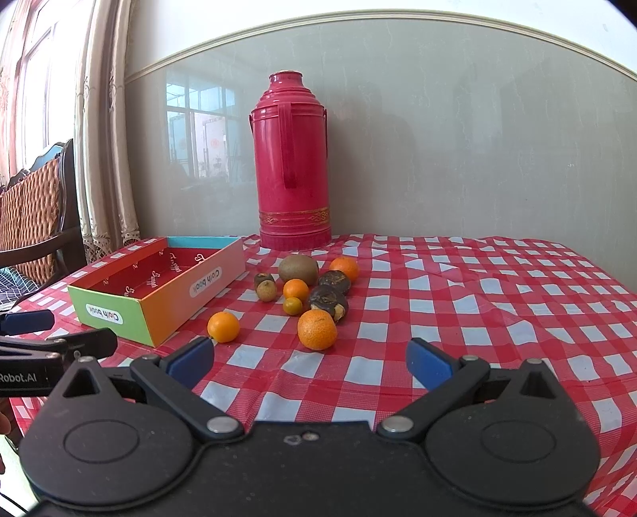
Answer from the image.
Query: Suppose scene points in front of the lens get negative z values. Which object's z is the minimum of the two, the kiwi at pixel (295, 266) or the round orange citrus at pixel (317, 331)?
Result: the kiwi
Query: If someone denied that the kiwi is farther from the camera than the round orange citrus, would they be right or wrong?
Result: wrong
